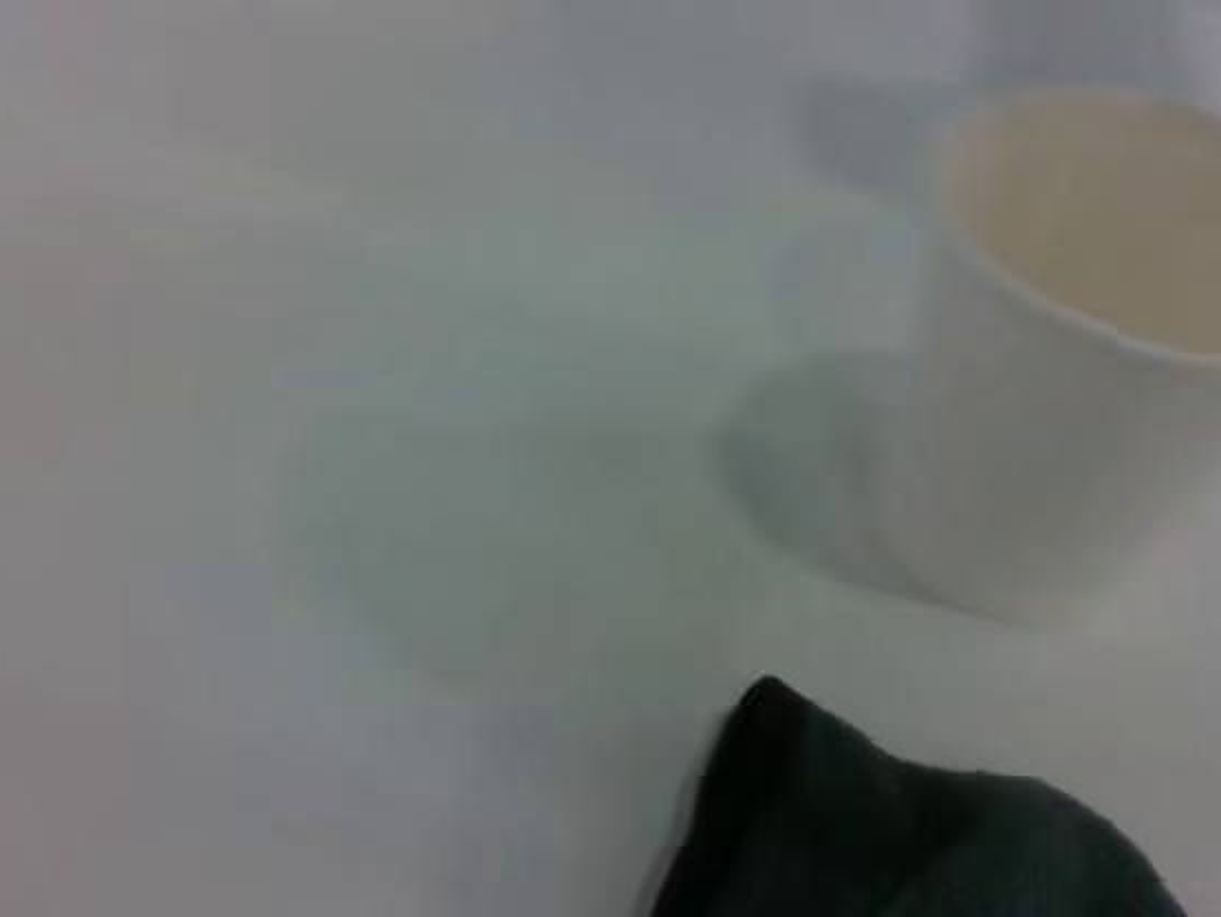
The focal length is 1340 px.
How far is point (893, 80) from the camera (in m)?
0.381
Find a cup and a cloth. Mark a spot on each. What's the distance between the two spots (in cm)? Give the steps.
Cup: at (1085, 373), depth ~ 20.5 cm
Cloth: at (865, 904), depth ~ 20.2 cm
Difference in the image plane ~ 8.7 cm
Depth difference = 20.5 - 20.2 = 0.3 cm
Total distance = sqrt(difference in the image plane**2 + depth difference**2) = sqrt(8.7**2 + 0.3**2) = 8.7 cm
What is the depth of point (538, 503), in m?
0.274
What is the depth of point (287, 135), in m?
0.339
